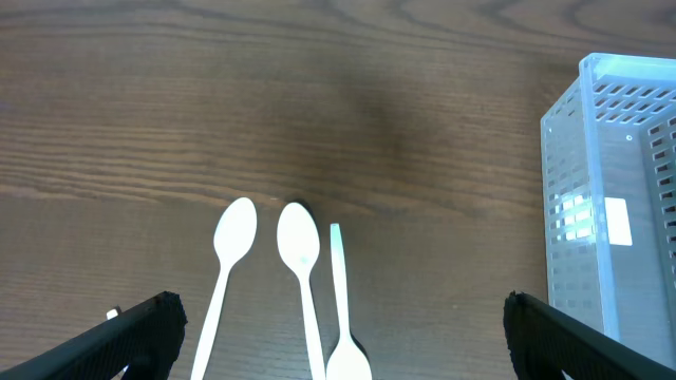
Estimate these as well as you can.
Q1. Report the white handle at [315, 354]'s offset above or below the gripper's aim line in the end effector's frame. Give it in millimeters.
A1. Down 184 mm.

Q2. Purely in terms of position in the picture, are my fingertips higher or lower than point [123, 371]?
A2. Higher.

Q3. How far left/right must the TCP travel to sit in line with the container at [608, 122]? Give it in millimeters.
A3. Right 272 mm.

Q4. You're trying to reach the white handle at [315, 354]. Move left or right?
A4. Left.

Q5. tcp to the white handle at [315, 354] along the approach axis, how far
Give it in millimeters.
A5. 131 mm.

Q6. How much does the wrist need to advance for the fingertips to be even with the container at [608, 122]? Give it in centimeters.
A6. 26.9 cm.

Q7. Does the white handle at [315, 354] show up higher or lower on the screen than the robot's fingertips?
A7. Lower.

